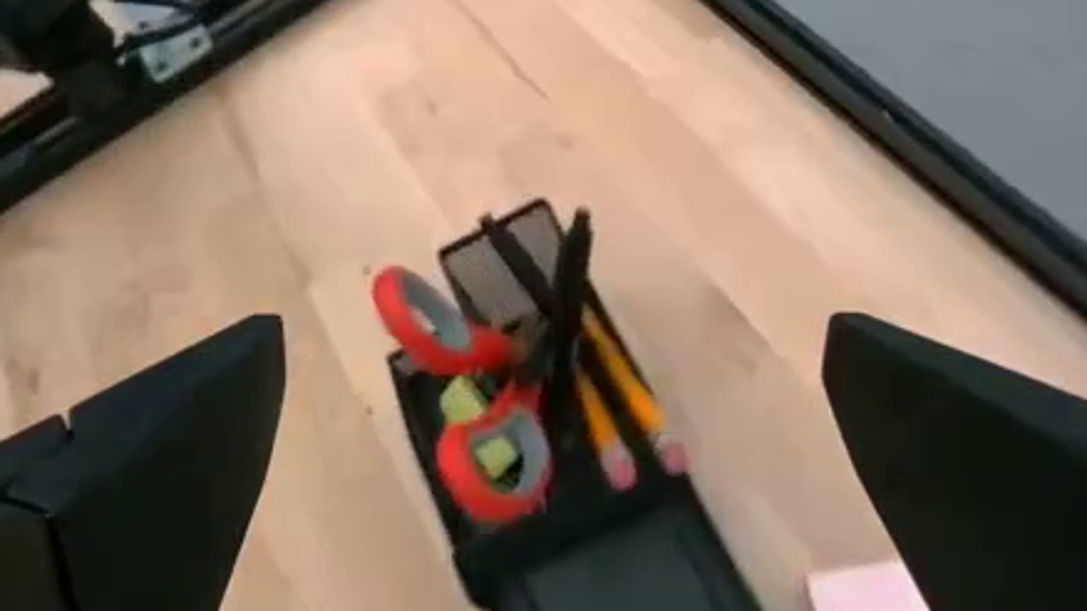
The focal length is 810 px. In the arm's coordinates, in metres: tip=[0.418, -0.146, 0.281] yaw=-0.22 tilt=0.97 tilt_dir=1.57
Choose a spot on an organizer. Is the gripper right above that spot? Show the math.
Organizer: at (606, 577)
Going straight down, the gripper lands at: (705, 609)
Gap right in the picture: about -0.041 m
Gap up in the picture: about 0.013 m
Picture right, in the arm's axes = (cos(yaw), sin(yaw)) = (cos(-0.22), sin(-0.22)) = (0.976, -0.218)
Picture up, in the arm's axes = (-sin(yaw), cos(yaw)) = (0.218, 0.976)
Move = gap right * picture right + gap up * picture up = -0.041 * (0.976, -0.218) + 0.013 * (0.218, 0.976) = (-0.037, 0.022) m
New position = tip + move = (0.418, -0.146) + (-0.037, 0.022) = (0.381, -0.124) m
Distance to move = sqrt((-0.037)^2 + 0.022^2) = 0.043 m
Lined up (within 0.02 m)? 0.043 >= 0.02, so no
